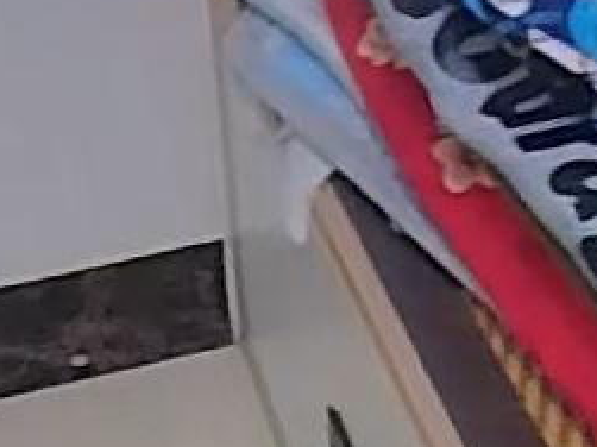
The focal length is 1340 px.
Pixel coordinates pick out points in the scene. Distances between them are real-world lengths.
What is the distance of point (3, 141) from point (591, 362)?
574mm

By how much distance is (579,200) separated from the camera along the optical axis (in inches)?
21.91

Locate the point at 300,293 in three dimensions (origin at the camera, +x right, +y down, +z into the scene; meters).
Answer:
(0.003, 0.064, 1.246)

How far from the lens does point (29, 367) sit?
48.15 inches

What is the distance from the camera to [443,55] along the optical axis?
0.64 m

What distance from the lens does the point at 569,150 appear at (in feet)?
1.89

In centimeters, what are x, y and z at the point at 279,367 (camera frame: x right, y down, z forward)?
(-1.8, 13.9, 131.9)

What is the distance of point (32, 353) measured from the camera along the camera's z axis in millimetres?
1211

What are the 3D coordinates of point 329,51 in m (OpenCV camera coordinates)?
(0.020, -0.109, 0.841)

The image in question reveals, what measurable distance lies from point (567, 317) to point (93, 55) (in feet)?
1.57

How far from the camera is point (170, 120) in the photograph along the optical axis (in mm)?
1061

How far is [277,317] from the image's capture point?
1269 millimetres

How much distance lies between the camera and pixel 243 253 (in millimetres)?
1211

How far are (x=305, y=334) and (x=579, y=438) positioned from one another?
0.65 meters

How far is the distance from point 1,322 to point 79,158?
0.642 feet

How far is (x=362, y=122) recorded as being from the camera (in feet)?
2.64

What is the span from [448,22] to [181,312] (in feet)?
2.20
